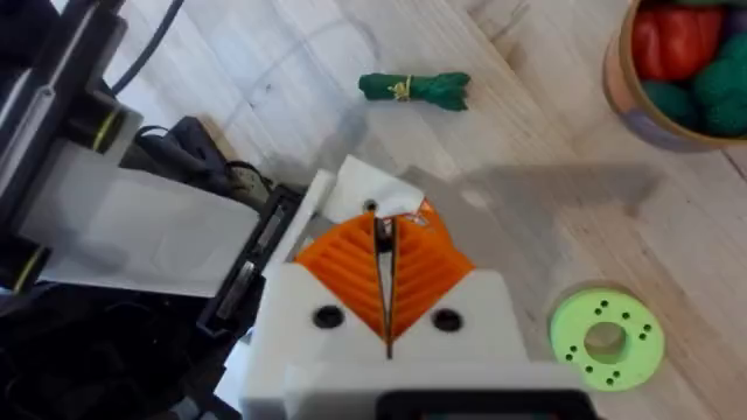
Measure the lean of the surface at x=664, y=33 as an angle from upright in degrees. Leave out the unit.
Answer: 67
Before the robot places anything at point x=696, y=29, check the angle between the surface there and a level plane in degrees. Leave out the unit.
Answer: 14
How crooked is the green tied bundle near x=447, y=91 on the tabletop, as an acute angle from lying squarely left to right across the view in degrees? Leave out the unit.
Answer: 2
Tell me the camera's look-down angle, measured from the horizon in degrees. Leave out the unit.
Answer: 74
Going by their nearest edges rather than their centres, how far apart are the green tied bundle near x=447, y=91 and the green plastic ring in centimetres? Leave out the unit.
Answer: 19.3
